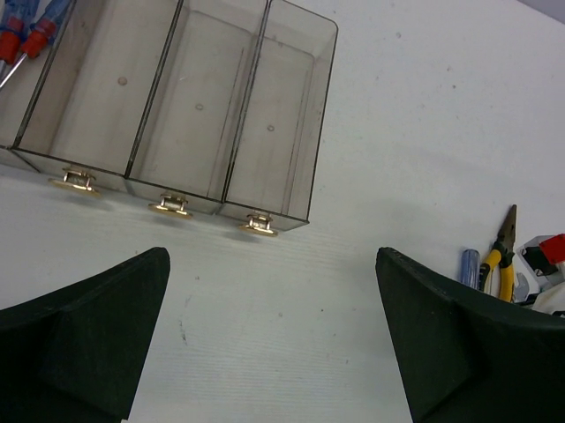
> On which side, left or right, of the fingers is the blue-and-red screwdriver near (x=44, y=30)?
Left, I think.
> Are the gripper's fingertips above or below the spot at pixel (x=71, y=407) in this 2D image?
The gripper's fingertips appear above the spot at pixel (x=71, y=407) in the 2D image.
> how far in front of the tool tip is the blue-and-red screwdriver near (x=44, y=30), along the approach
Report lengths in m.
Around 0.247 meters to go.
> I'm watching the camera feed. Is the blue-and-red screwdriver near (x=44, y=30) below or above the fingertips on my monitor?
The blue-and-red screwdriver near (x=44, y=30) appears above the fingertips in the photo.
